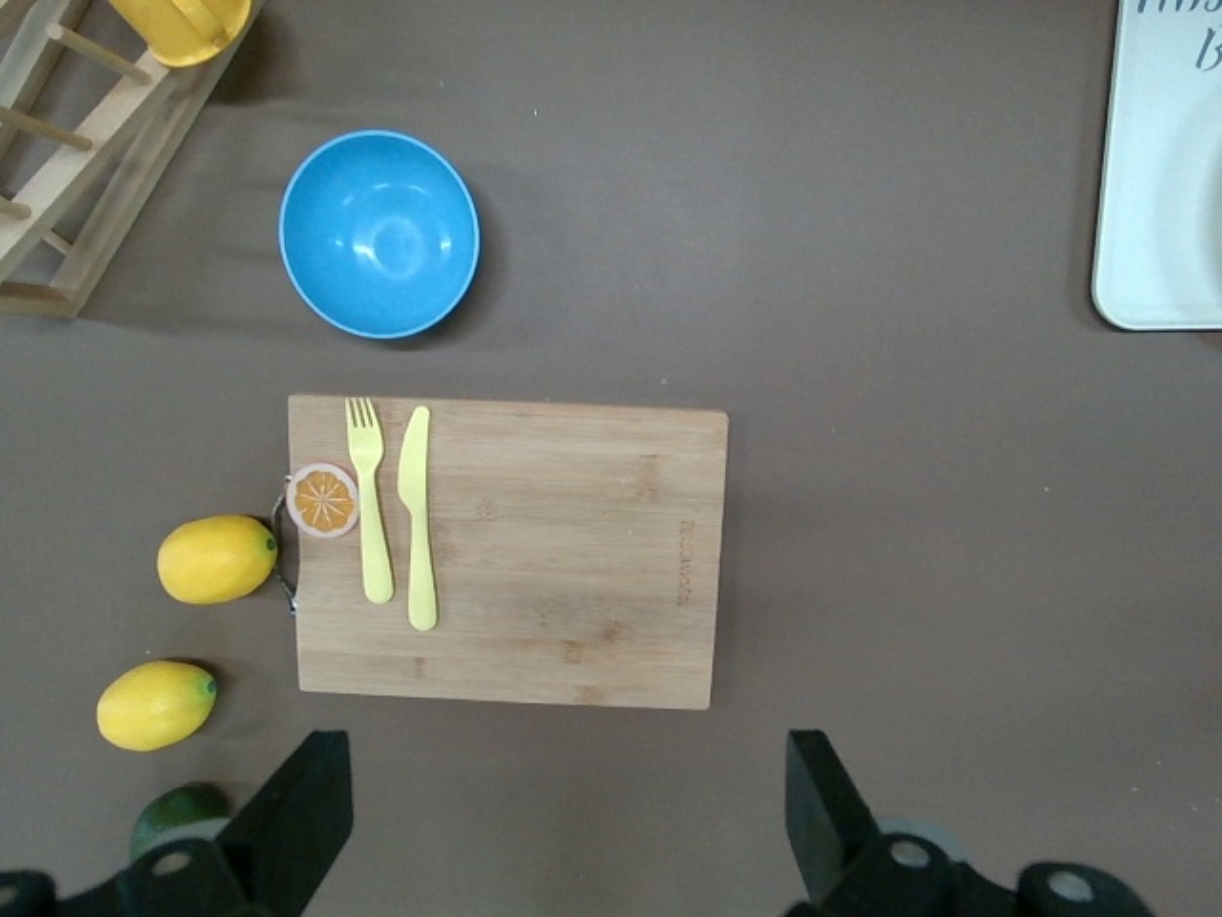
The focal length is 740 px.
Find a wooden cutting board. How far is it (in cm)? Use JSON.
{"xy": [575, 514], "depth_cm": 56.3}
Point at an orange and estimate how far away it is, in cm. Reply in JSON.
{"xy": [319, 497], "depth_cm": 55.8}
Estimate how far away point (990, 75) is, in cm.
52.1
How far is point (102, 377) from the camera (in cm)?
56.3
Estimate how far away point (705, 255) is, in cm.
54.3
